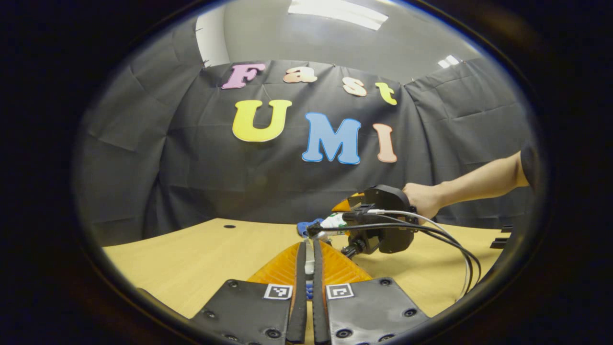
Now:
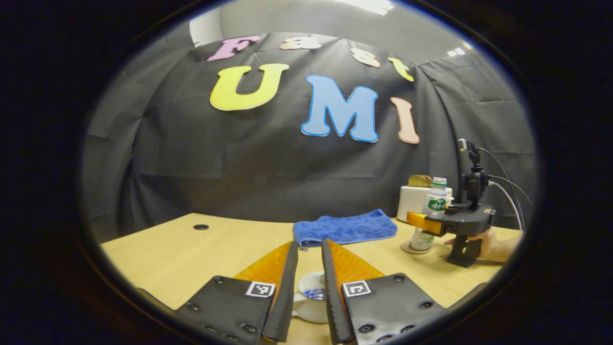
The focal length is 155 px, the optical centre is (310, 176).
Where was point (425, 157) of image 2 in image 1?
[402, 173]
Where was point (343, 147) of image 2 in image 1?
[332, 169]
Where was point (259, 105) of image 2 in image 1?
[272, 138]
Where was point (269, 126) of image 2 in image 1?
[279, 153]
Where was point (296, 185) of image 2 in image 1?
[299, 197]
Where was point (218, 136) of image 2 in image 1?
[241, 160]
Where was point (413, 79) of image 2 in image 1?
[396, 102]
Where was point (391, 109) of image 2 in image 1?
[372, 135]
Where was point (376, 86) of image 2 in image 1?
[361, 116]
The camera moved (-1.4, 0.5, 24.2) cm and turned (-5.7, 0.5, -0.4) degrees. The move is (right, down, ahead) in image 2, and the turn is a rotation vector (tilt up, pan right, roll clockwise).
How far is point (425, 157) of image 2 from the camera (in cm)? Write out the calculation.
Match in image 1: (402, 173)
Lens distortion: too large to triangulate
Depth by eye ≈ 67.0 cm
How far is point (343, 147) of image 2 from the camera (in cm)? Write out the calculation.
Match in image 1: (332, 169)
Lens distortion: small
Corrected for the turn = (332, 169) rotated by (5.7, -0.5, 0.4) degrees = (331, 154)
Shift in x = 331 - 343 = -12 px
Pixels from centre = 331 - 310 = 21 px
Depth = (focal length * move right - pixels from centre * move ahead) / shift = (155 * (-1.4) - 21 * 24.2) / (-12) = (-217 - 508.2) / (-12) = -725.2 / (-12) = 60.4 cm
